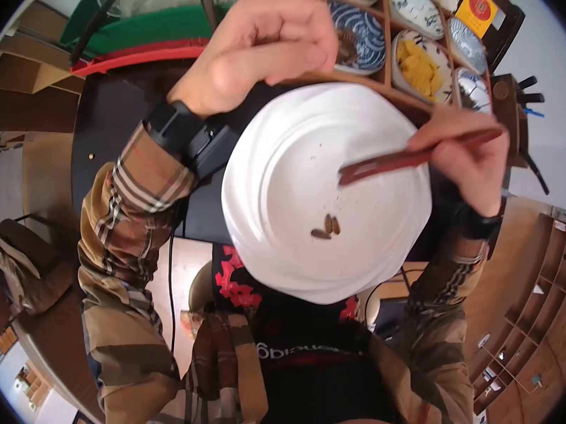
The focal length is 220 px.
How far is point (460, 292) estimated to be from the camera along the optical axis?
220 mm

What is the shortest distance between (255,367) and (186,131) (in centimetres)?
24.8

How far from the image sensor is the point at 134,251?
17.2cm

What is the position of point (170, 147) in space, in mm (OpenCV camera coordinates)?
(-87, -50, 148)

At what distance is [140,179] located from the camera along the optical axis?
0.150 metres

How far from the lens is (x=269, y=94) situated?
0.161m

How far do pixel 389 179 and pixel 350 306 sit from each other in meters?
0.313

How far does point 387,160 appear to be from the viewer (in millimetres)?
152

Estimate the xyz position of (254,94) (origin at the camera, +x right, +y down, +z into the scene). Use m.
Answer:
(-0.023, -0.097, 0.160)

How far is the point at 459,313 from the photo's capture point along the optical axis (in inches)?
9.16

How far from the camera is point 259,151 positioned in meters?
0.176

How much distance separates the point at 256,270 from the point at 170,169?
0.119 meters

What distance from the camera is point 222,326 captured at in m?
0.282

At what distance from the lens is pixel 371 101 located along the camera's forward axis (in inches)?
6.84

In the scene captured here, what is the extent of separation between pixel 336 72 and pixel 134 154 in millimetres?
189

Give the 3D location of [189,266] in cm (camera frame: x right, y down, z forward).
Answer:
(-47.8, 27.7, 101.1)
